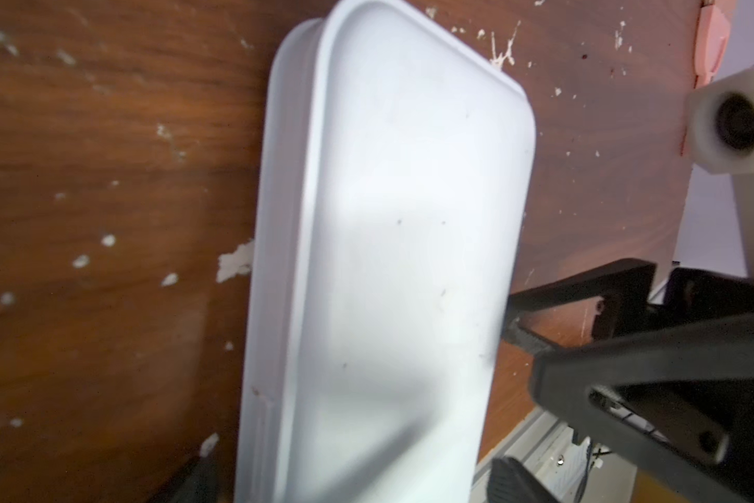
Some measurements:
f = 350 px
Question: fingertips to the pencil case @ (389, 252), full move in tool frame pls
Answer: Approximately 1.0 centimeters to the right, 5.0 centimeters up and 1.5 centimeters forward.

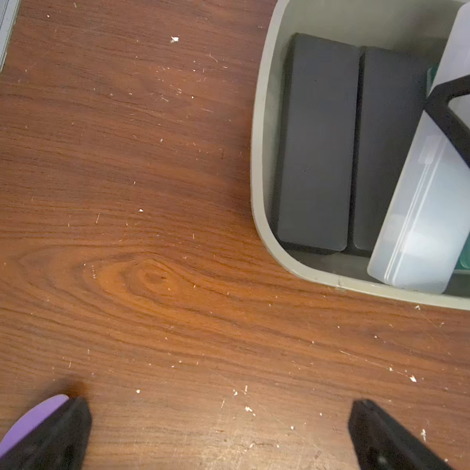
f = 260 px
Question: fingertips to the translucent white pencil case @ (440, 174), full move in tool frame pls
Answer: Approximately 16.0 centimeters to the right, 4.6 centimeters up and 12.9 centimeters forward.

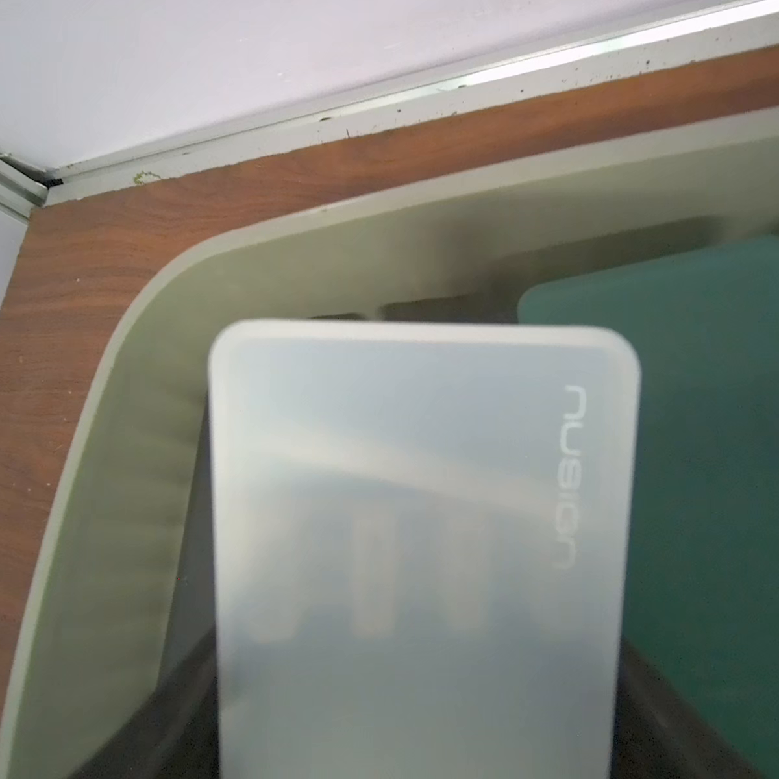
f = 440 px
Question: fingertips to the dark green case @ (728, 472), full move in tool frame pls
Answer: Approximately 8.0 centimeters to the right, 2.5 centimeters up and 2.3 centimeters forward.

